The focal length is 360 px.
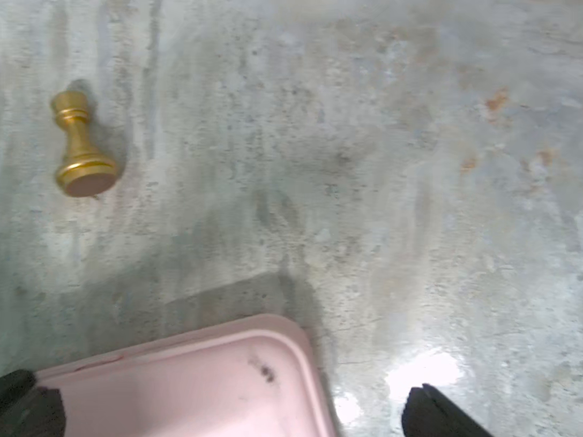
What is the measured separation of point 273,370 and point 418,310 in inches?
2.62

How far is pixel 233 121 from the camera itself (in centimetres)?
16.8

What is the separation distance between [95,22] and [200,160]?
3.54 inches

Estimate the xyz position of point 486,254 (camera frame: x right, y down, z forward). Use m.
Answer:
(0.076, 0.013, 0.165)

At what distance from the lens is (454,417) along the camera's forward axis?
3.64 inches

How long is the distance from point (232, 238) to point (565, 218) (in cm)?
13.3

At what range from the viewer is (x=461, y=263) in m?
0.17

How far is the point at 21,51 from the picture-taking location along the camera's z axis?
0.17m

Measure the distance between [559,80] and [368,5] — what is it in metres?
0.08

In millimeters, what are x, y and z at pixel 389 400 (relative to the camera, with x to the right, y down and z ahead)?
(40, 73, 169)

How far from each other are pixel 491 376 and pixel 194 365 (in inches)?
4.90

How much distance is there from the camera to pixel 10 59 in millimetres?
170

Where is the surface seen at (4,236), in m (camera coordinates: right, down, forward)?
(-0.159, 0.010, 0.175)

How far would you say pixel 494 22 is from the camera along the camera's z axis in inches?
6.36

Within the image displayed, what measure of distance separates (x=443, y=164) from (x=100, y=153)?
0.495ft

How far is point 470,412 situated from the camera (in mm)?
168

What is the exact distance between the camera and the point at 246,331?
0.16 meters

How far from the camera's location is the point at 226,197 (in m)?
0.17
